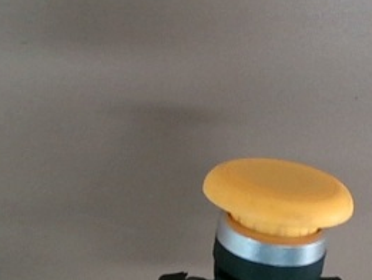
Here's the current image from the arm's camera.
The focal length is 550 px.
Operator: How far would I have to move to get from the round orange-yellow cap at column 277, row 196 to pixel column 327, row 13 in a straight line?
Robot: 0.14 meters
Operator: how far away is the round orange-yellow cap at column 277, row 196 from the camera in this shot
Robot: 0.14 meters
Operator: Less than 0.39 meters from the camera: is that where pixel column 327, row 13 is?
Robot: yes
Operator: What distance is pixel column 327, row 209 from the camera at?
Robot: 0.13 meters
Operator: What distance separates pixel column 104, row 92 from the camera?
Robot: 0.26 meters
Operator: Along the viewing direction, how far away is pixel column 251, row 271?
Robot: 0.14 meters
